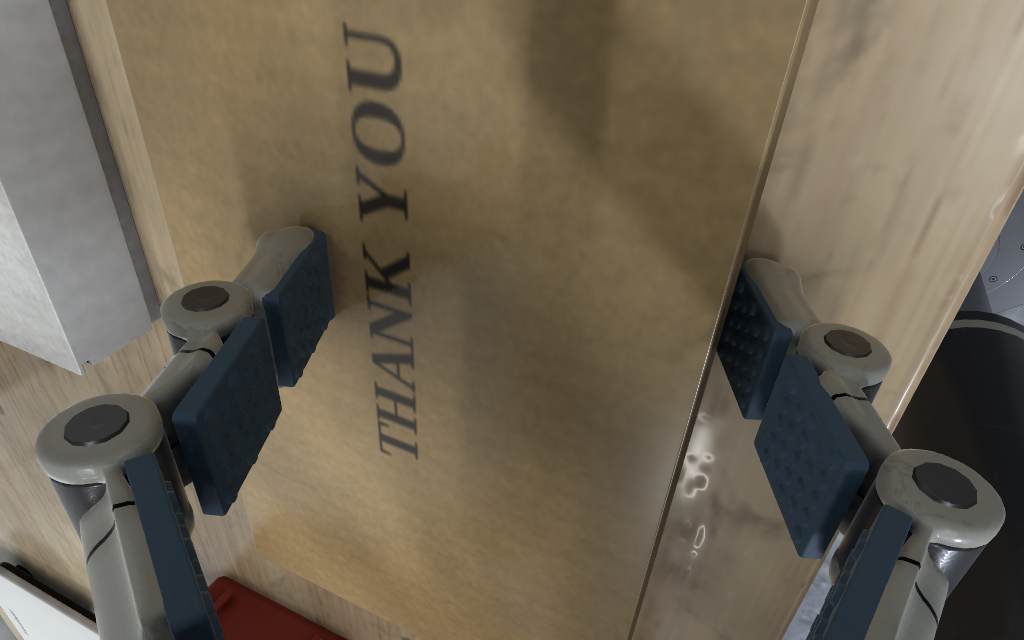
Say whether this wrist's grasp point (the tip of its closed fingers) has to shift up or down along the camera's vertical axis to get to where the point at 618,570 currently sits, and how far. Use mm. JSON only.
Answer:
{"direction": "down", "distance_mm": 63}

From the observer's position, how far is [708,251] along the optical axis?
0.104m

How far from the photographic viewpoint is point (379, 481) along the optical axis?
0.589 feet

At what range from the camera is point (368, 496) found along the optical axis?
0.186m

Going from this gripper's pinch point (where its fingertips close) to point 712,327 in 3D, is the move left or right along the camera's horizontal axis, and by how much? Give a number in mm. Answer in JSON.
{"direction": "right", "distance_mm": 32}

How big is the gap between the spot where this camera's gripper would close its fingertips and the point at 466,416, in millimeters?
30

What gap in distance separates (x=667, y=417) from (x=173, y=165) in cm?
12.4

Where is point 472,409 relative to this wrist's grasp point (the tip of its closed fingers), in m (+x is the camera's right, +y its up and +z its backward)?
(-0.012, -0.023, -0.008)

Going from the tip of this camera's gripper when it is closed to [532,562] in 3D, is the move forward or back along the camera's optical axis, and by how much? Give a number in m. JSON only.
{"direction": "forward", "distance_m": 0.028}

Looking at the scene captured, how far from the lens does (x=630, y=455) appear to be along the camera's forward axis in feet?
0.440

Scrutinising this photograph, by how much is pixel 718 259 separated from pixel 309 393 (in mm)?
115

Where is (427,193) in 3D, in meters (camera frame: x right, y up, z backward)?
(-0.016, 0.024, -0.123)

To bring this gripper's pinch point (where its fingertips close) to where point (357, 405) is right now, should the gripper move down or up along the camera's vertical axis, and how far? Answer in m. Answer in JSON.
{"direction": "down", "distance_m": 0.025}

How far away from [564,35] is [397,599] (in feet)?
0.591

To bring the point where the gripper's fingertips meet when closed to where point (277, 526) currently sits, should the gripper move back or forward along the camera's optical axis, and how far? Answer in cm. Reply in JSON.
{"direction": "forward", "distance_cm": 8.1}

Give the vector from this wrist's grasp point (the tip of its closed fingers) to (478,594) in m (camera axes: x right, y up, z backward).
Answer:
(-0.012, -0.082, -0.047)

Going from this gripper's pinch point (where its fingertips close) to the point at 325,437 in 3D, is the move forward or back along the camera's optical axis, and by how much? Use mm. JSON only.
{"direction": "forward", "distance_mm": 40}

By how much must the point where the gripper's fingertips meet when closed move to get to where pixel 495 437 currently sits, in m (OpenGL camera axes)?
(-0.007, -0.030, -0.009)

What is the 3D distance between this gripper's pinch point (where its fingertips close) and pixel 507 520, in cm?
5.8

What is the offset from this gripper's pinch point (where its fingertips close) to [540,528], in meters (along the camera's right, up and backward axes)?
(0.004, -0.054, -0.019)
